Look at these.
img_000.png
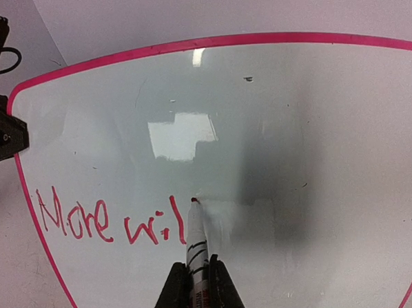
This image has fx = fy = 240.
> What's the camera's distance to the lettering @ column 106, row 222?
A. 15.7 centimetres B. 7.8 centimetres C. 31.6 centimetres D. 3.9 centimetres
A
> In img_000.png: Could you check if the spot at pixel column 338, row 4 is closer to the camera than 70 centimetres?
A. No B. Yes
B
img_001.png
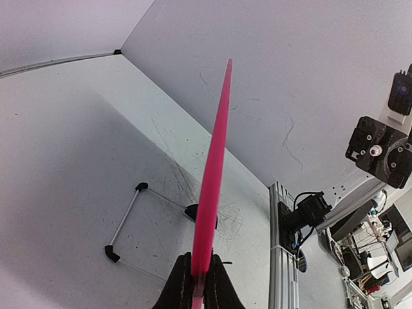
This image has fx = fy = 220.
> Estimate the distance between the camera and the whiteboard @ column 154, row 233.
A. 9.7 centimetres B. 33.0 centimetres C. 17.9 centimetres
B
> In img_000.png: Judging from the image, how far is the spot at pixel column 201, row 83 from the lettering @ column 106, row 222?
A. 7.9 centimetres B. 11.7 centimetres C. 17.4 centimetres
B
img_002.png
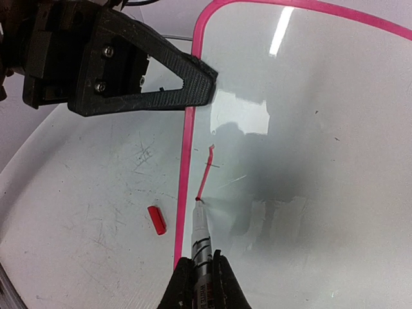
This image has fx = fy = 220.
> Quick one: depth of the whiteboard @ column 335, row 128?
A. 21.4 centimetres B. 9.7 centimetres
B
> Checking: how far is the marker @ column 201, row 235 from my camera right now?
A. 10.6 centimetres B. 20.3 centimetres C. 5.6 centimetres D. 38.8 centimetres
A
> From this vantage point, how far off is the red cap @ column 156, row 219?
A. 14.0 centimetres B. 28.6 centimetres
B
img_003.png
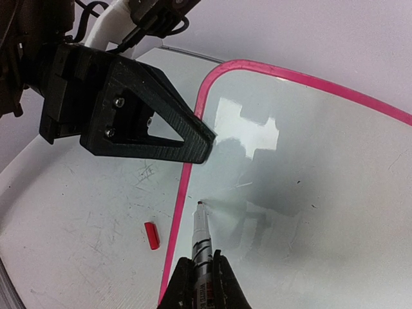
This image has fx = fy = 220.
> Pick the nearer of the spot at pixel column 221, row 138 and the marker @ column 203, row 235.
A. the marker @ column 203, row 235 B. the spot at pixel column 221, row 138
A
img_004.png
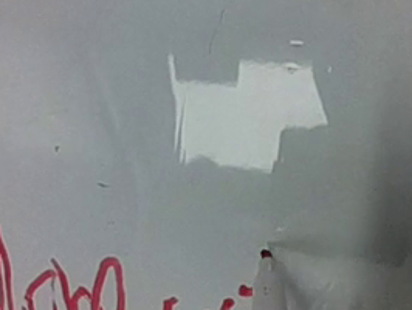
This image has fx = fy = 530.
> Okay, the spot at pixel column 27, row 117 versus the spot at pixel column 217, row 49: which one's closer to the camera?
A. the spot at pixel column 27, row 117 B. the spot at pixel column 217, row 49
B
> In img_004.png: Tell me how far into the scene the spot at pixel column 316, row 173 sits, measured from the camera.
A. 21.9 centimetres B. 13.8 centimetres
B
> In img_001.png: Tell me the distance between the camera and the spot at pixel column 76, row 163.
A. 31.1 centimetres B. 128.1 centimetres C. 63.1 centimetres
A
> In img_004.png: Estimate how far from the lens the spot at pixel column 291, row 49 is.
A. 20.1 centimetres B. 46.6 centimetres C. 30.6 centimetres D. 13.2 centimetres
D
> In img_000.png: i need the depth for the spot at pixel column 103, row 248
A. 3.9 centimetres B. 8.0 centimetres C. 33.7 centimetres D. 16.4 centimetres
D
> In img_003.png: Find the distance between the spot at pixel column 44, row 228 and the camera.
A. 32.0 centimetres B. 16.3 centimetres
A
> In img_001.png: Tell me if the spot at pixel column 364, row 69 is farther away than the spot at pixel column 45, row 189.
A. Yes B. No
A
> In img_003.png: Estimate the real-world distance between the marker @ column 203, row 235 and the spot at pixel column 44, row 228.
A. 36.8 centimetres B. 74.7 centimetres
A
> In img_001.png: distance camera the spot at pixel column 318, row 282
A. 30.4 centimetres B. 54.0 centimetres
B
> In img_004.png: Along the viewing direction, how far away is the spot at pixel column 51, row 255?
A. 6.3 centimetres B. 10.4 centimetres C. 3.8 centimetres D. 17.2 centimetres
D
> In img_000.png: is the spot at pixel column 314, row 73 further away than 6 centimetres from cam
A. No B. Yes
B
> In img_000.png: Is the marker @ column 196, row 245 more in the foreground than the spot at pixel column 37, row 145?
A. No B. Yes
B
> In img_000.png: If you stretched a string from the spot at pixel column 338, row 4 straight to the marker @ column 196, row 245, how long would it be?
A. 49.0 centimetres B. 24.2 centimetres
A
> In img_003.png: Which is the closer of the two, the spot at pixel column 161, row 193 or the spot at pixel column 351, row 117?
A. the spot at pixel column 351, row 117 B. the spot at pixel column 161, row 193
A
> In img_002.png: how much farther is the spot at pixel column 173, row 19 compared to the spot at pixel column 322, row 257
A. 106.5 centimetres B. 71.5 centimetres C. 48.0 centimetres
C
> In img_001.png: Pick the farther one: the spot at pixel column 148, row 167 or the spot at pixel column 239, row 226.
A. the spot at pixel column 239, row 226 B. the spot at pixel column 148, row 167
A
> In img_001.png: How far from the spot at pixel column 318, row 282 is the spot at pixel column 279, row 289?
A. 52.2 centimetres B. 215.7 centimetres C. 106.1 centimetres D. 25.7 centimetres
D
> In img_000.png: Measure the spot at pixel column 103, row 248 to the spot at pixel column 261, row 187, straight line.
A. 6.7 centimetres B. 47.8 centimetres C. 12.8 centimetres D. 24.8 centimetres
C
